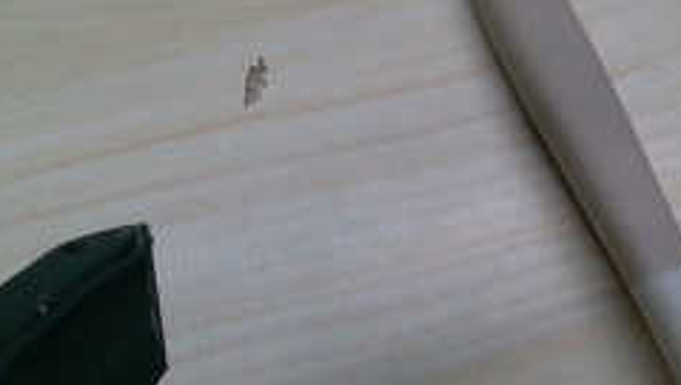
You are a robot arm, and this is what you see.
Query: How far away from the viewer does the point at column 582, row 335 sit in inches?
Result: 5.6 in.
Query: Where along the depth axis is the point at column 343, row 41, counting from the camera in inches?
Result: 7.3 in.
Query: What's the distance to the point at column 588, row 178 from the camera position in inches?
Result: 5.8 in.
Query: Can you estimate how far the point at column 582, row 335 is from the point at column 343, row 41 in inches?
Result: 4.2 in.
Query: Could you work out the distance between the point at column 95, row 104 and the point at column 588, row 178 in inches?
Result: 5.2 in.
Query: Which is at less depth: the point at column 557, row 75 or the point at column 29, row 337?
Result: The point at column 29, row 337.
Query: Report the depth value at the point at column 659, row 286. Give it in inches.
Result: 5.1 in.
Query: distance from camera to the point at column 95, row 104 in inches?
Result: 7.1 in.
